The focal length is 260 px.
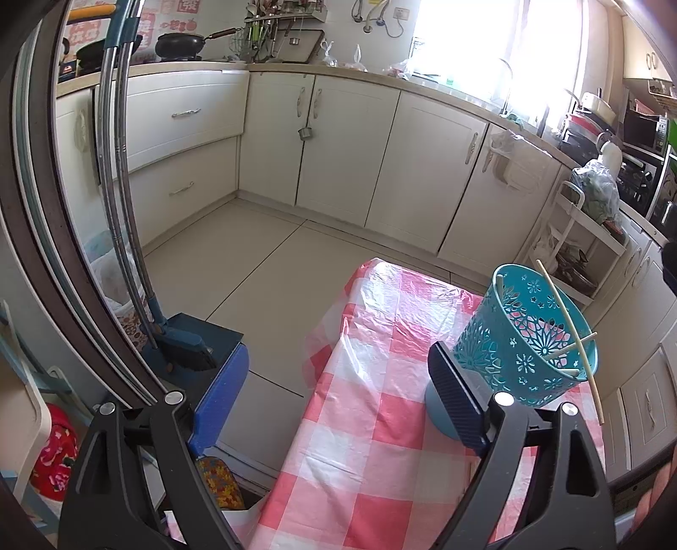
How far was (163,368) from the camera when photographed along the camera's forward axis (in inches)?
19.47

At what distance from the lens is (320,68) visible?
0.84 m

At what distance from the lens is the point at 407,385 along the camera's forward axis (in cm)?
26.4

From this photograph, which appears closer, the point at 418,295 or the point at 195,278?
the point at 418,295

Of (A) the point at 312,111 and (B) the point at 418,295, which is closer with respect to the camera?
(B) the point at 418,295

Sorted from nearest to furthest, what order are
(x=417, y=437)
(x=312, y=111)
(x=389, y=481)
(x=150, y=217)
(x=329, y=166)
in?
(x=389, y=481), (x=417, y=437), (x=150, y=217), (x=312, y=111), (x=329, y=166)

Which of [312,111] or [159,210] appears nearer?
[159,210]

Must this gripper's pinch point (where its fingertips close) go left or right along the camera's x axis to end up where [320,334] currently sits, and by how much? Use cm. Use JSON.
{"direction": "left", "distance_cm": 2.7}

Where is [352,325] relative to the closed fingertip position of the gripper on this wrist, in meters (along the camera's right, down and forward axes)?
(0.020, 0.027, 0.184)

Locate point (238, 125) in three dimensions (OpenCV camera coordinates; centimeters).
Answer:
(-47.6, -72.4, 104.9)

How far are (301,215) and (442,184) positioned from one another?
0.71m

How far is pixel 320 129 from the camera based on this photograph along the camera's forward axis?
100.2 cm

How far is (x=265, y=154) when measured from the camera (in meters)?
1.15

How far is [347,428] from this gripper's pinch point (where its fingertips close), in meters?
0.14

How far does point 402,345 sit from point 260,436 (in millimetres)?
478

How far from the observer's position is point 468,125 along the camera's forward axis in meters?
0.79

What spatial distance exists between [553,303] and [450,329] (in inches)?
6.42

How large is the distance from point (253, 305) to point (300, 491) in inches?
29.25

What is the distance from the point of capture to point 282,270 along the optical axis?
1008mm

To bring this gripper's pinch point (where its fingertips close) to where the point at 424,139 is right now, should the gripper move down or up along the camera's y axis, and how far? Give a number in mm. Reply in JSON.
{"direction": "up", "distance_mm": 571}

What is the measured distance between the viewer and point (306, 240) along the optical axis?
1.19m

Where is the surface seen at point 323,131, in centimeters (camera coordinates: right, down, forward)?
(-5.7, -62.0, 100.6)

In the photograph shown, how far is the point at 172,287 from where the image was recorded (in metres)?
0.83

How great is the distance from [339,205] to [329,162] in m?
0.21

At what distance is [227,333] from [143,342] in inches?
10.46

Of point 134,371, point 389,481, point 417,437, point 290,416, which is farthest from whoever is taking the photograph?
point 290,416

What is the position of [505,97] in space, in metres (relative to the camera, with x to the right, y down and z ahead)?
(0.996, -1.047, 1.022)
